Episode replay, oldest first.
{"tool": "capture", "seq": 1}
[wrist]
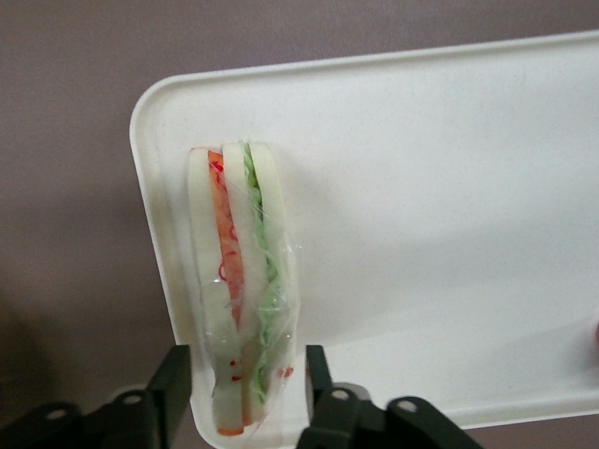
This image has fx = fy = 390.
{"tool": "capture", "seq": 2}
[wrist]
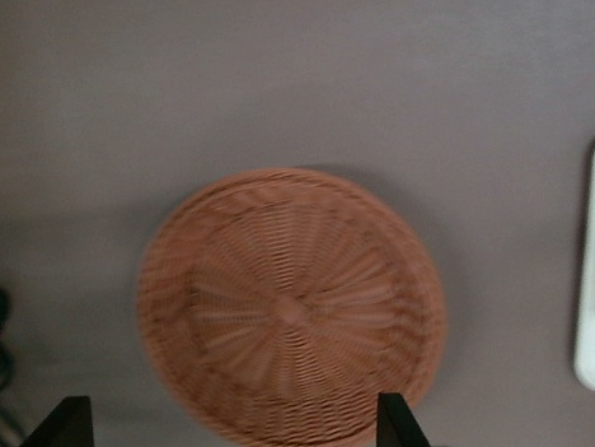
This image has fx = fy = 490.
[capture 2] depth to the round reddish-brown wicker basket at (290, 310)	51.0 centimeters
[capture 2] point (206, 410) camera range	51.7 centimeters
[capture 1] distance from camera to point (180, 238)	24.8 centimeters
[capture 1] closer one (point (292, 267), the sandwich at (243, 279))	the sandwich at (243, 279)
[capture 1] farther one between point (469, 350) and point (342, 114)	point (469, 350)
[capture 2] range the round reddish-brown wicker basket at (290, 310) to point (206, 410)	14.1 centimeters
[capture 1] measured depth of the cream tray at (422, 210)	25.2 centimeters
